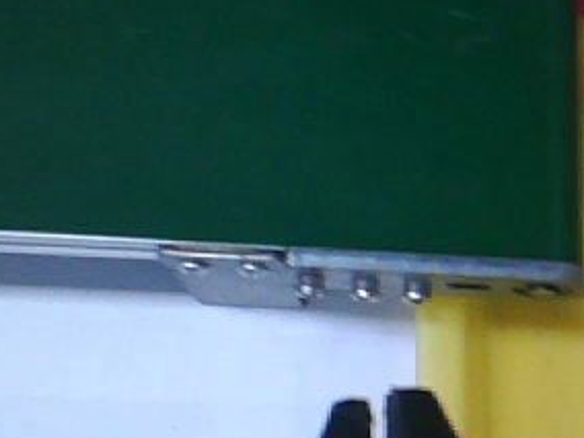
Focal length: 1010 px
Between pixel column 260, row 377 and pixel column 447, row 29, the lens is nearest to pixel column 447, row 29.
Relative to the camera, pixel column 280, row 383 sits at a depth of 0.326m.
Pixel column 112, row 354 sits 0.333m from the camera.
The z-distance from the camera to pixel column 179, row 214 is 0.270m.
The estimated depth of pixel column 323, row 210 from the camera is 0.267m.
